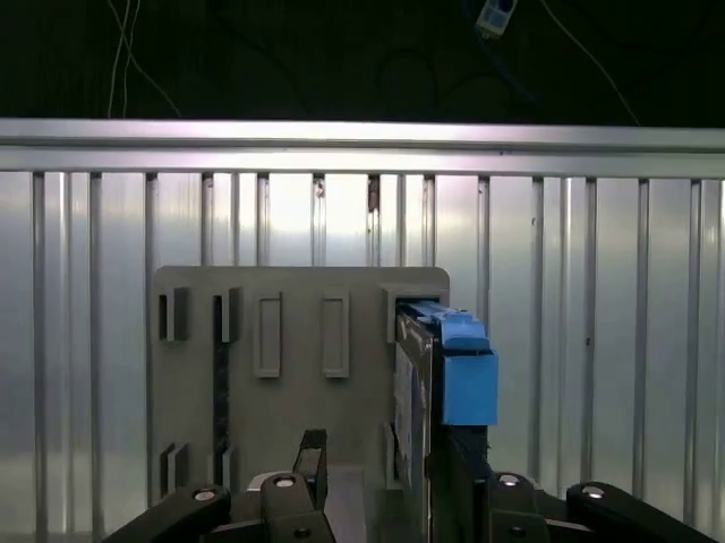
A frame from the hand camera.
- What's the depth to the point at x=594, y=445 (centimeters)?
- 33.0cm
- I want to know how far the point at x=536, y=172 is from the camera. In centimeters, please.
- 32.6cm
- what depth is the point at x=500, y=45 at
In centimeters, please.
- 112.2cm
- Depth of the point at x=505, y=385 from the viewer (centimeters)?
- 32.8cm
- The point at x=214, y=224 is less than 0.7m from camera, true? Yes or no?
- yes
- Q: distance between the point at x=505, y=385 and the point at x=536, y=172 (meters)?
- 0.157m
